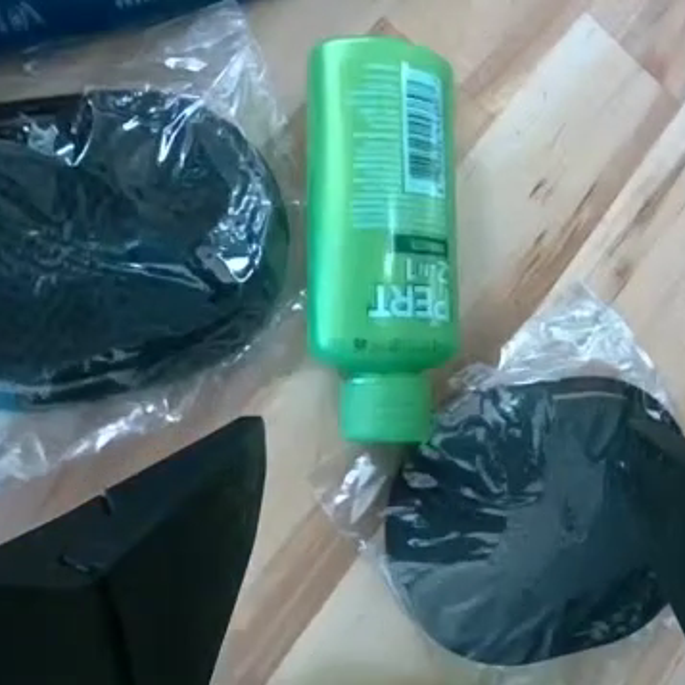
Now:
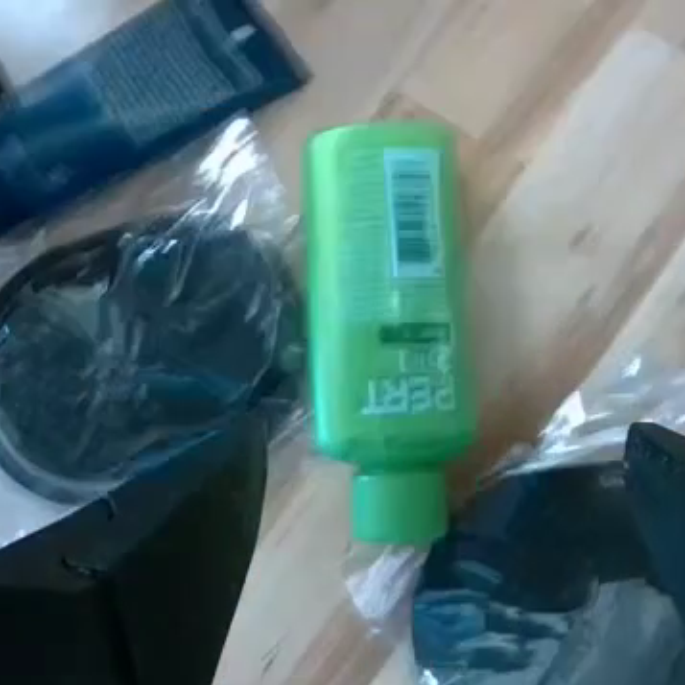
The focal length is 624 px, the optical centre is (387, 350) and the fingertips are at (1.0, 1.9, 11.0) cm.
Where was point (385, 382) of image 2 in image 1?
[393, 288]
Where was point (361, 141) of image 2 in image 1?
[375, 55]
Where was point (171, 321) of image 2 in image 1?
[146, 204]
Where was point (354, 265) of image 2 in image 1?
[366, 173]
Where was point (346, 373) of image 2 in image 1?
[351, 276]
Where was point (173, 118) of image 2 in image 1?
out of view
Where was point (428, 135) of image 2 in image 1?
[435, 62]
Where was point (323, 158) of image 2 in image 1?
[333, 65]
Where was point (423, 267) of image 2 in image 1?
[428, 185]
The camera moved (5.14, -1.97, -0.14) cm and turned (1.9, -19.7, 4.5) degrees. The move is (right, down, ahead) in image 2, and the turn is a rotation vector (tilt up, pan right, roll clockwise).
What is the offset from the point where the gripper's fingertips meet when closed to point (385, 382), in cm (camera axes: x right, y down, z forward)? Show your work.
Match in image 1: (393, 288)
Lens distortion: small
Without the rotation = (393, 288) rotated by (-1.9, 19.7, -4.5) degrees = (612, 297)
Disparity in x = 612 − 385 = 227 px
Pixels from centre = 612 − 387 = 225 px
Depth = (focal length × move right − pixels from centre × move ahead) / disparity = (624 × 5.14 − 225 × (-0.14)) / 227 = (3207.36 − (-31.5)) / 227 = 3238.86 / 227 = 14.3 cm
Right of the camera = (x − centre x) × depth / focal length = (385 − 387) × 14.3 / 624 = 0.0 cm
Down from the camera = (y − centre y) × depth / focal length = (382 − 350) × 14.3 / 624 = 0.7 cm
From the fingertips = (right, down, depth) − fingertips = (0.0, 0.7, 14.3) − (1.0, 1.9, 11.0) = (-1.0, -1.2, 3.3) cm
Would the fingertips close on that exact spot? no
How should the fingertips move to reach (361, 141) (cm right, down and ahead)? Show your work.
Match in image 1: (375, 55)
Lens distortion: small
Without the rotation = (375, 55) rotated by (-1.9, 19.7, -4.5) degrees = (571, 60)
Disparity in x = 571 − 361 = 210 px
Pixels from centre = 571 − 387 = 184 px
Depth = (focal length × move right − pixels from centre × move ahead) / disparity = (624 × 5.14 − 184 × (-0.14)) / 210 = (3207.36 − (-25.76)) / 210 = 3233.12 / 210 = 15.4 cm
Right of the camera = (x − centre x) × depth / focal length = (361 − 387) × 15.4 / 624 = -0.6 cm
Down from the camera = (y − centre y) × depth / focal length = (141 − 350) × 15.4 / 624 = -5.2 cm
From the fingertips = (right, down, depth) − fingertips = (-0.6, -5.2, 15.4) − (1.0, 1.9, 11.0) = (-1.6, -7.1, 4.4) cm
Would the fingertips close on that exact spot? no
